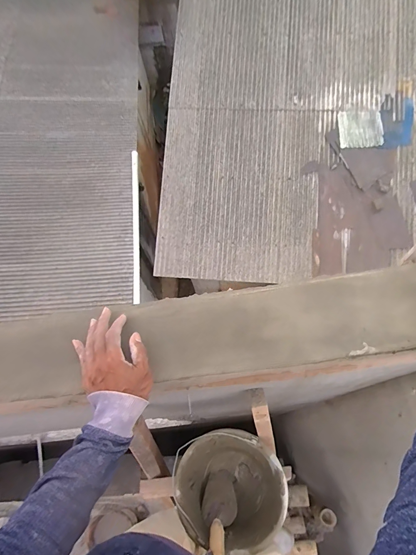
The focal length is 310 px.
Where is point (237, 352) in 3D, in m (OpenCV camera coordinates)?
(0.046, 0.118, 0.459)

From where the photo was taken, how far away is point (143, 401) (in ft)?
1.409

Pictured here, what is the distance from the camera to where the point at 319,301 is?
0.479 meters

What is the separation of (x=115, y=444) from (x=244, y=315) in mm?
257

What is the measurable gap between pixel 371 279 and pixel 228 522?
67.3 centimetres

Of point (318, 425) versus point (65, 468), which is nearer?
point (65, 468)

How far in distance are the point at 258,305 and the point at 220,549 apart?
1.799 ft

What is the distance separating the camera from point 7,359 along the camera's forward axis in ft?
1.615

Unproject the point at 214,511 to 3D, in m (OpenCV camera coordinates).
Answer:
(0.017, 0.597, 0.728)

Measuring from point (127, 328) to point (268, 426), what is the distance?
1.554 feet

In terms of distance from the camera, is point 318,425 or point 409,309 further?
point 318,425

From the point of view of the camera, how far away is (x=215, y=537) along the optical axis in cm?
63.1

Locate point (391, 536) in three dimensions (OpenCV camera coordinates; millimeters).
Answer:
(172, 244, 259)

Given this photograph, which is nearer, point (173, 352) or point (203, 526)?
point (173, 352)

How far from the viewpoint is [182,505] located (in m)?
0.704

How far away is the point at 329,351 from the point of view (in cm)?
44.6

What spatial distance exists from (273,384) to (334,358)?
0.331 meters

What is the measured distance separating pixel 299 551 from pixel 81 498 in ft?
5.301

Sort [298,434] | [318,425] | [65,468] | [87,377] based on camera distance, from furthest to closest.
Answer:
[298,434], [318,425], [87,377], [65,468]

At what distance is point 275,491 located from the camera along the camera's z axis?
2.271 feet

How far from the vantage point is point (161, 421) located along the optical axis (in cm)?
263.3

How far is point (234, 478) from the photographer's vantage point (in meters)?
0.814

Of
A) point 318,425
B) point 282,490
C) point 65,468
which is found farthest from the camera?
point 318,425
